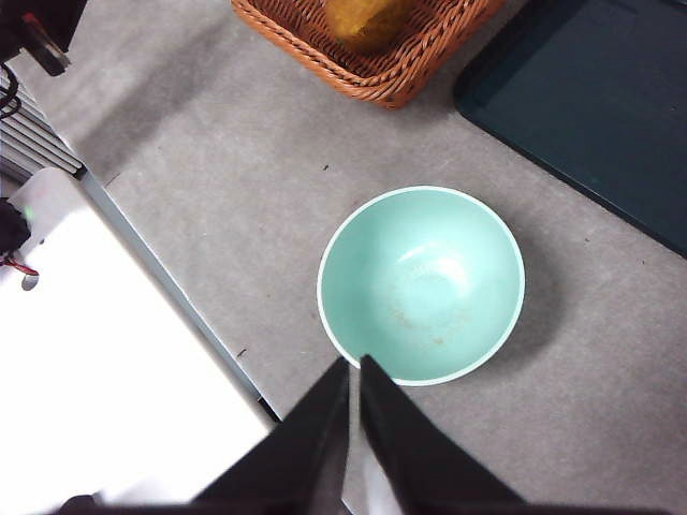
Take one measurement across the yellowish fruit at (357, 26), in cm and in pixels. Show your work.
Physical size: about 5.9 cm
Edges: (327, 26), (402, 26)
Apparent size = 402 - 327 = 75 px
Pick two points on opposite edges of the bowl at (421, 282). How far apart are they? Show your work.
Physical size: about 12.2 cm
Edges: (327, 244), (515, 324)
Apparent size = sqrt((515 - 327)^2 + (324 - 244)^2) = 204 px
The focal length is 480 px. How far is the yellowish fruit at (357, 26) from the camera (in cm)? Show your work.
Depth = focal length * physical size / apparent size = 480 * 5.9 / 75 = 37.8 cm
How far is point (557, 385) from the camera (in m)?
0.289
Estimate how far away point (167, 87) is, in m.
0.470
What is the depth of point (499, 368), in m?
0.303
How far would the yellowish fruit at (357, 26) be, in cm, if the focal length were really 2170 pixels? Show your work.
Depth = focal length * physical size / apparent size = 2170 * 5.9 / 75 = 170.7 cm
